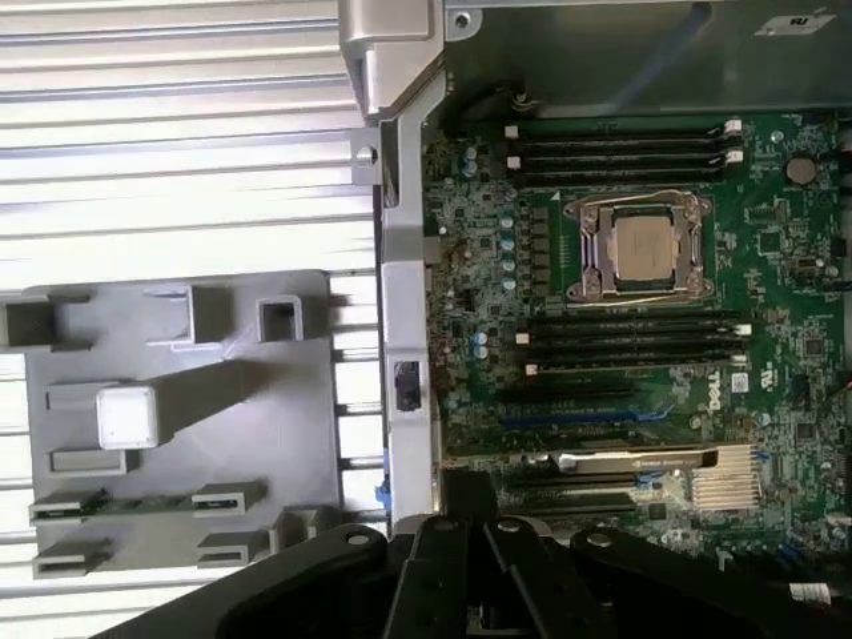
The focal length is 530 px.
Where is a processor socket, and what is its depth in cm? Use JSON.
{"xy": [640, 240], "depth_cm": 35.1}
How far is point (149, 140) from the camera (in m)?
0.378
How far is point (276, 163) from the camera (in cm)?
37.7
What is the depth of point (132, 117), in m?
0.378
